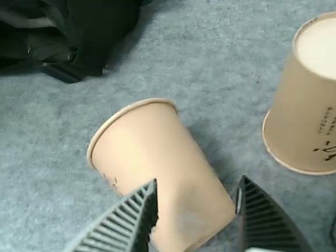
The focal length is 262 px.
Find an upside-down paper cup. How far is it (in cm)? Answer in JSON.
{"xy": [325, 92], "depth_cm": 13.7}
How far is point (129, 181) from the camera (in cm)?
16.0
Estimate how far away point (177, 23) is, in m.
0.322
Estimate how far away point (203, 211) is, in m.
0.150
